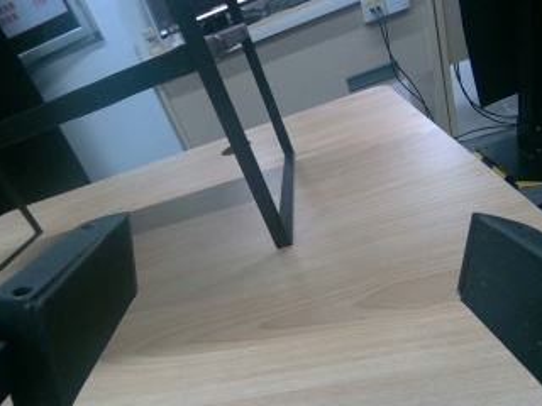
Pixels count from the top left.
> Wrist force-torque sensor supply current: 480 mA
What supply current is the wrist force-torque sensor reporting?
The wrist force-torque sensor reports a supply current of 480 mA.
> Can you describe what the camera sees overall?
The view is tilted and shows a tabletop with a black frame standing on it, and two dark gripper fingers at the left and right edges. Behind the table are pale walls, some loose black cables and other dark equipment.
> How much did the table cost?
I can't tell what the table cost from a photo.
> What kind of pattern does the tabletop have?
The tabletop has a light wood-grain pattern.
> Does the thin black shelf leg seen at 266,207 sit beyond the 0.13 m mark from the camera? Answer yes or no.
Yes.
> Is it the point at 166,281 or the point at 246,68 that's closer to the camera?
The nearer one is the point at 166,281.
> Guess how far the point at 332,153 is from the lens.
0.401 m, roughly.
